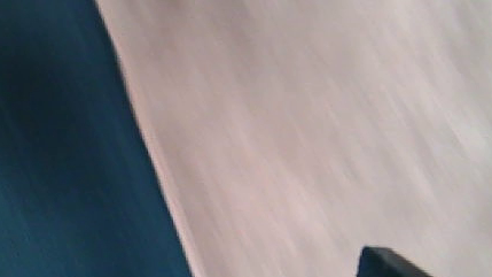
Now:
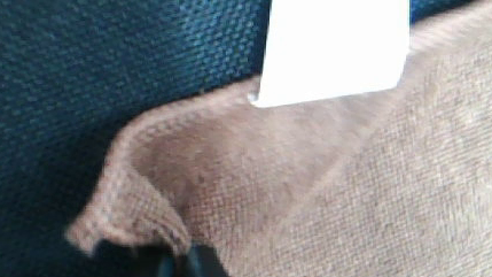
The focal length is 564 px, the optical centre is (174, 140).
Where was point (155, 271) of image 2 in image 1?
on the gripper
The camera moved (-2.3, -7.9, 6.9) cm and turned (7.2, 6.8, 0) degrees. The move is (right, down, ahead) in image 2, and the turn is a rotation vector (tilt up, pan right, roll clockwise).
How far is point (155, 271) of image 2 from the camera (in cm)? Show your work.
In image 1: it moves with the camera, so can't triangulate
Depth by eye ≈ 10.3 cm
